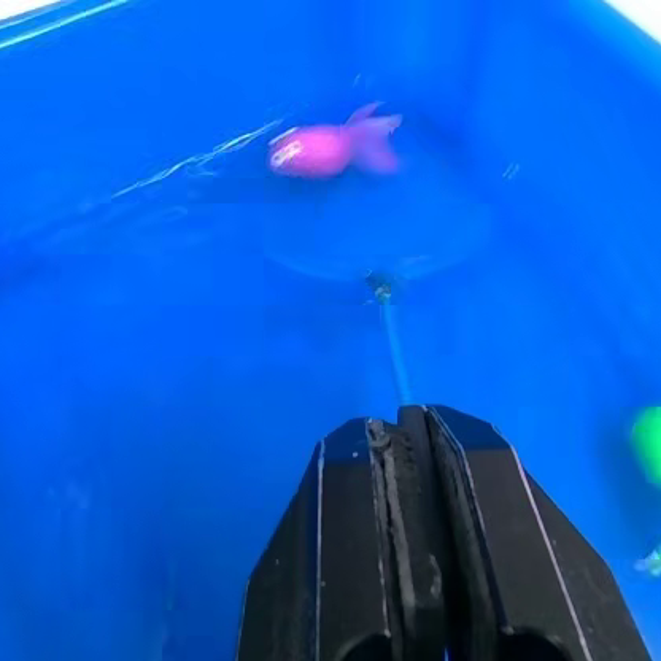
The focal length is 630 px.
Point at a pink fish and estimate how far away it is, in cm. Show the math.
Position in the image: (321, 150)
Opposite edges: (271, 146), (386, 137)
Span in the image = sqrt((386 - 271)^2 + (146 - 137)^2) = 115 px
Physical span ≈ 3.5 cm
Distance from the camera = focal length * physical span / span in the image = 630 * 3.5 / 115 = 19.2 cm
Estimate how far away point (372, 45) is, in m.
0.177
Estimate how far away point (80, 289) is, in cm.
17.2
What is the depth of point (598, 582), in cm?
6.1
